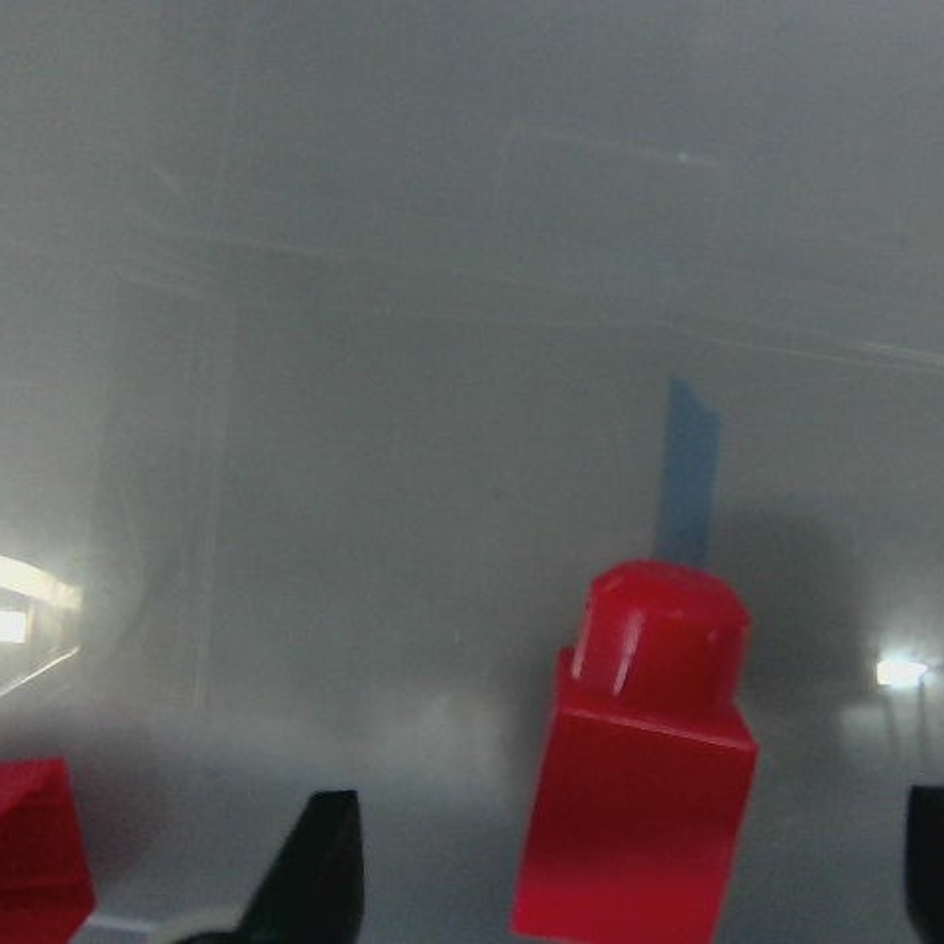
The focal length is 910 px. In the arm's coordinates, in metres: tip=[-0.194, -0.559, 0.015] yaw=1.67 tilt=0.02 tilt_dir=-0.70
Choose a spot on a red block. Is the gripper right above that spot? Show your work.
Red block: pixel (648, 767)
Spot straight below the gripper: (638, 802)
Error right in the picture ≈ 0.001 m
Error up in the picture ≈ 0.016 m
Picture right, in the arm's axes = (cos(yaw), sin(yaw)) = (cos(1.67), sin(1.67)) = (-0.099, 0.995)
Picture up, in the arm's axes = (-sin(yaw), cos(yaw)) = (-0.995, -0.099)
Move = error right * picture right + error up * picture up = 0.001 * (-0.099, 0.995) + 0.016 * (-0.995, -0.099) = (-0.016, -0.001) m
Target = tip + move = (-0.194, -0.559) + (-0.016, -0.001) = (-0.210, -0.560) m
Distance to move = sqrt((-0.016)^2 + (-0.001)^2) = 0.016 m
Lined up (within 0.02 m)? 0.016 < 0.02, so yes
